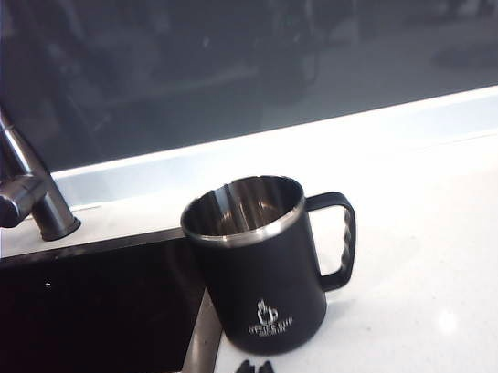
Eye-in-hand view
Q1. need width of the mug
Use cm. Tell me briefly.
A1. Somewhere near 11.1 cm.

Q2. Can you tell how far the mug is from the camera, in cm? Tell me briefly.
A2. Looks like 25.5 cm.

